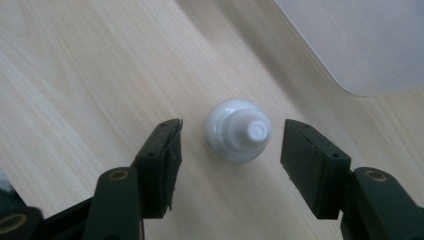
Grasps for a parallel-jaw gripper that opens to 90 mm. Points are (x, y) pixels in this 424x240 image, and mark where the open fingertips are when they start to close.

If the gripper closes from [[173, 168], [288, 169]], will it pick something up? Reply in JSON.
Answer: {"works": false, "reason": "slips"}

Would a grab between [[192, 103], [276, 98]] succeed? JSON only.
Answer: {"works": false, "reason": "slips"}

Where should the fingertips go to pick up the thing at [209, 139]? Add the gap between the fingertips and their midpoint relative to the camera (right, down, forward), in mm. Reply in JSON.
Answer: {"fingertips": [[191, 127], [276, 128]], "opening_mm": 56, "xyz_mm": [15, 6, 142]}

